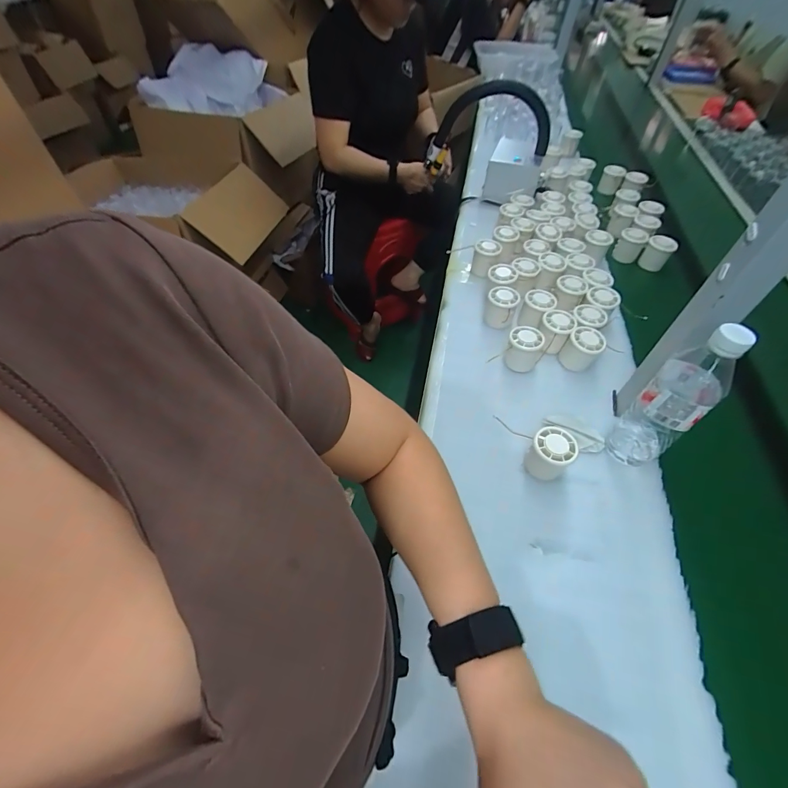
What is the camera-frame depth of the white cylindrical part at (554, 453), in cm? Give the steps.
Edge pixels: (568, 431), (530, 475)
True size across the view ≈ 7.8 cm
Apparent size = √((568 - 530)² + (475 - 431)²) = 58 px
Focal length ≈ 380 px
Distance = focal length × true size / apparent size = 380 × 7.8 / 58 = 51.1 cm
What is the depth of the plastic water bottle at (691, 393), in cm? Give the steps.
Edge pixels: (747, 327), (616, 458)
True size across the view ≈ 22.5 cm
Apparent size = √((747 - 616)² + (458 - 327)²) = 185 px
Distance = focal length × true size / apparent size = 380 × 22.5 / 185 = 46.2 cm
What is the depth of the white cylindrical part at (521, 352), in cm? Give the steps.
Edge pixels: (524, 326), (524, 373)
True size across the view ≈ 7.8 cm
Apparent size = 373 - 326 = 47 px
Distance = focal length × true size / apparent size = 380 × 7.8 / 47 = 63.1 cm
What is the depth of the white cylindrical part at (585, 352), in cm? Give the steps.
Edge pixels: (598, 330), (564, 369)
True size across the view ≈ 8.5 cm
Apparent size = √((598 - 564)² + (369 - 330)²) = 52 px
Distance = focal length × true size / apparent size = 380 × 8.5 / 52 = 62.1 cm
